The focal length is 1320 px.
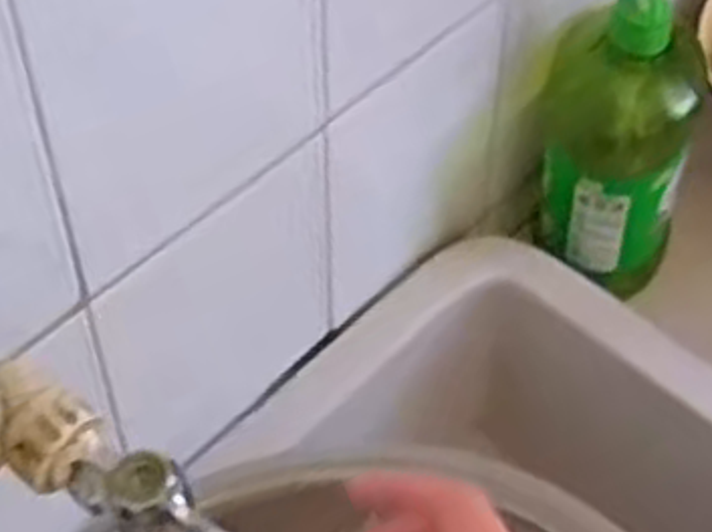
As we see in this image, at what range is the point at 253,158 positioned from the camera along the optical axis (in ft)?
2.058

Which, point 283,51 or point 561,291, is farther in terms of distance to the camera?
point 561,291

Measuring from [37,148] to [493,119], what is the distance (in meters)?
0.354

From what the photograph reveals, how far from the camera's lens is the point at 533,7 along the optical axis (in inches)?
31.69

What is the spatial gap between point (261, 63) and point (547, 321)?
28.2cm

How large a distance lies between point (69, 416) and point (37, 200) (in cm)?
8.5

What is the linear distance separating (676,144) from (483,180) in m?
0.119

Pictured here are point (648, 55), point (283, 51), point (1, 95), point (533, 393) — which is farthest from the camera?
point (533, 393)

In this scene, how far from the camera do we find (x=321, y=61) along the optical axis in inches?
24.14

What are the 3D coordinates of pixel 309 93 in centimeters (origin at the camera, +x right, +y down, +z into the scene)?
(-2.2, -8.1, 62.1)

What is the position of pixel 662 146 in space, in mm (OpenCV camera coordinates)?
(185, -72, 782)

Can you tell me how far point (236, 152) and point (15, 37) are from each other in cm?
16.8

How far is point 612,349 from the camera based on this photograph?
30.68 inches

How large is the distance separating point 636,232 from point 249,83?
1.049ft

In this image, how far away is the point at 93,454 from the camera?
503mm

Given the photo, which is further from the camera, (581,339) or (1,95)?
(581,339)

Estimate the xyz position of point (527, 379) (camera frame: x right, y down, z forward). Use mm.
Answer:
(110, 73, 843)

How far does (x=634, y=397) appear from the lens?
78.3cm

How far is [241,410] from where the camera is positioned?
0.754m

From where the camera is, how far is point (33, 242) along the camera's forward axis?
53.1 cm

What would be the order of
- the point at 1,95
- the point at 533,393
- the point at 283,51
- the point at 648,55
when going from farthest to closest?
the point at 533,393
the point at 648,55
the point at 283,51
the point at 1,95

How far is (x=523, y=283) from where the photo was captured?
79.8cm

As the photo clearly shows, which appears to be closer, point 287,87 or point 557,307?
point 287,87
